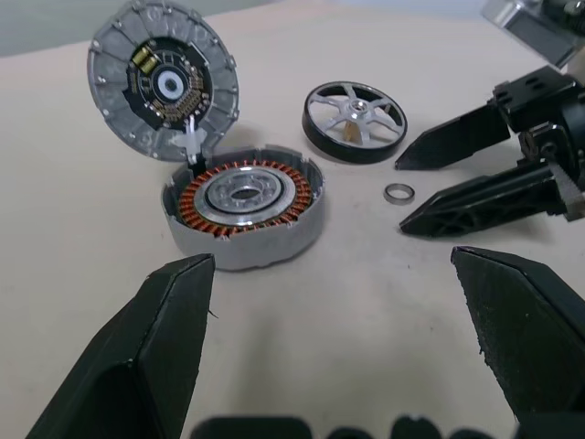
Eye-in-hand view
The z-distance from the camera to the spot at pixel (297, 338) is 15 cm.
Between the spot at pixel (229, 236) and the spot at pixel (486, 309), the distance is 10 cm.
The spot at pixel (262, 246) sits 16 cm from the camera.
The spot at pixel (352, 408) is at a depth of 13 cm.
